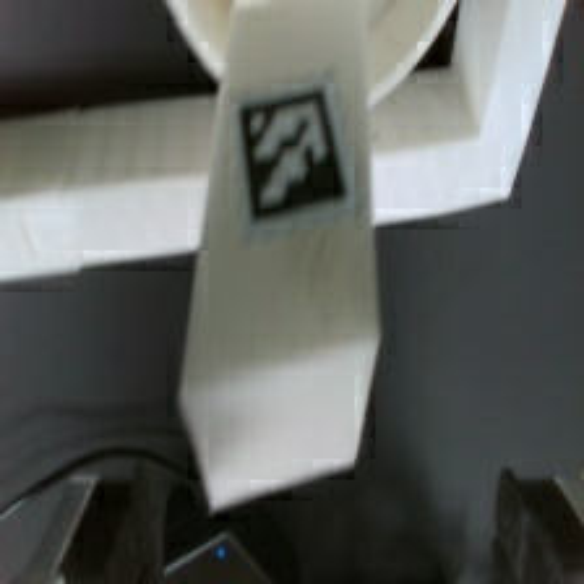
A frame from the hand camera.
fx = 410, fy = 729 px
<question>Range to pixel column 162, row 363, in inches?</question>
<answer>9.2</answer>
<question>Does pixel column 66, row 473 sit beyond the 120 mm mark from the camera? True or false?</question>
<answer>True</answer>
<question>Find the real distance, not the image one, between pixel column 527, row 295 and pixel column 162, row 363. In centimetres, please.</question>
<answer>21.7</answer>
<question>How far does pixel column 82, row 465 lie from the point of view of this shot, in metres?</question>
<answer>0.254</answer>
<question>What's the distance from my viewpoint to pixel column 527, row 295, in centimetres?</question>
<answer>24.9</answer>
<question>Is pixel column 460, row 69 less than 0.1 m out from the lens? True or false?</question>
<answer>False</answer>
